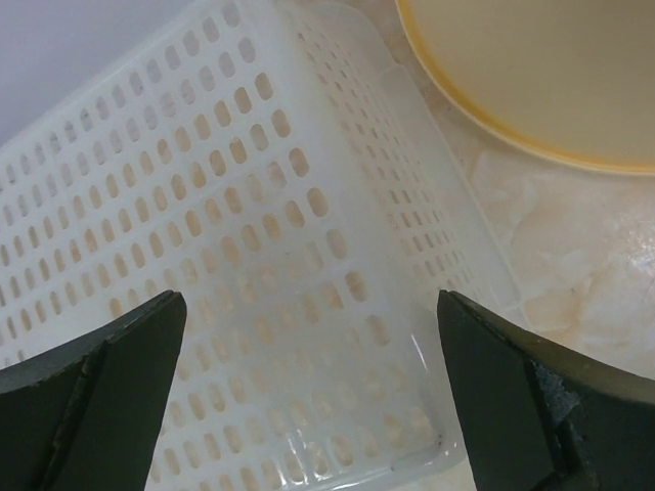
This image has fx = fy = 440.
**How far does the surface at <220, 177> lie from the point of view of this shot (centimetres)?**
15.9cm

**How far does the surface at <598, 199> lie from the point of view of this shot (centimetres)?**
21.7cm

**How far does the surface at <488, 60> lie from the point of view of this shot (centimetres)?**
21.0cm

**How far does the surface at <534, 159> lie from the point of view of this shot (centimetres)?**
22.6cm

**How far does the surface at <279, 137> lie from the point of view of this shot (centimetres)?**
15.2cm

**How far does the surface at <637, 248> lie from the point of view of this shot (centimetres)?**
21.3cm

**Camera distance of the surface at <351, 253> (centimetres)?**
14.5cm

